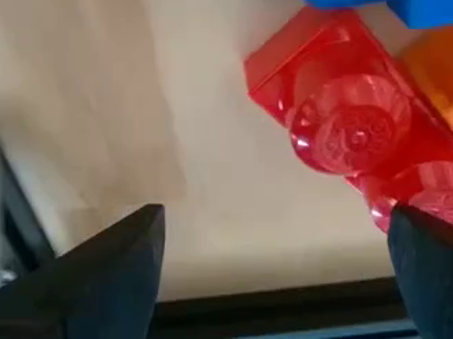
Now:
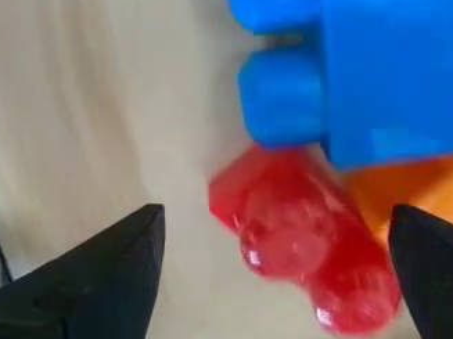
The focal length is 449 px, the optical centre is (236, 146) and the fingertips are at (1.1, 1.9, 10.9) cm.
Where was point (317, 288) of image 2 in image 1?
[374, 185]
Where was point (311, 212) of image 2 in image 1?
[375, 91]
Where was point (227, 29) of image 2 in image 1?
out of view
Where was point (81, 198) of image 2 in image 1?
[83, 77]
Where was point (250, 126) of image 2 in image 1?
out of view
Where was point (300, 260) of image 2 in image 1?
[358, 151]
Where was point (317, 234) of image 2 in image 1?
[385, 116]
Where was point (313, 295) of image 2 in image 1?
[369, 192]
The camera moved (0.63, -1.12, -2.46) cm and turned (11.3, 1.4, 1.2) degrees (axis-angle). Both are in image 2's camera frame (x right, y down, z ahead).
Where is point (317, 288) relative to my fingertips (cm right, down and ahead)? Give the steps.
Match in image 1: (374, 185)
Lens distortion: small
With the camera's turn undone = (374, 185) rotated by (-11.3, -1.4, -1.2) degrees = (369, 273)
Shift in x = 369 - 317 = 52 px
Pixels from centre = 369 - 236 = 133 px
Depth = (focal length * move right - pixels from centre * move ahead) / shift = (449 * 0.63 - 133 * (-2.46)) / 52 = (282.87 - (-327.18)) / 52 = 610.05 / 52 = 11.7 cm
Right of the camera = (x - centre x) * depth / focal length = (317 - 236) * 11.7 / 449 = 2.1 cm
Down from the camera = (y - centre y) * depth / focal length = (288 - 146) * 11.7 / 449 = 3.7 cm
From the fingertips = (right, down, depth) - fingertips = (2.1, 3.7, 11.7) - (1.1, 1.9, 10.9) = (1.0, 1.8, 0.8) cm
Between the fingers? no
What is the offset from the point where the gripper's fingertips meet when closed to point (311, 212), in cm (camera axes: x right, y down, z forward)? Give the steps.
Match in image 1: (375, 91)
Lens distortion: small
With the camera's turn undone = (375, 91) rotated by (-11.3, -1.4, -1.2) degrees = (362, 177)
Shift in x = 362 - 311 = 51 px
Pixels from centre = 362 - 236 = 126 px
Depth = (focal length * move right - pixels from centre * move ahead) / shift = (449 * 0.63 - 126 * (-2.46)) / 51 = (282.87 - (-309.96)) / 51 = 592.83 / 51 = 11.6 cm
Right of the camera = (x - centre x) * depth / focal length = (311 - 236) * 11.6 / 449 = 1.9 cm
Down from the camera = (y - centre y) * depth / focal length = (212 - 146) * 11.6 / 449 = 1.7 cm
From the fingertips = (right, down, depth) - fingertips = (1.9, 1.7, 11.6) - (1.1, 1.9, 10.9) = (0.8, -0.2, 0.7) cm
Between the fingers? maybe
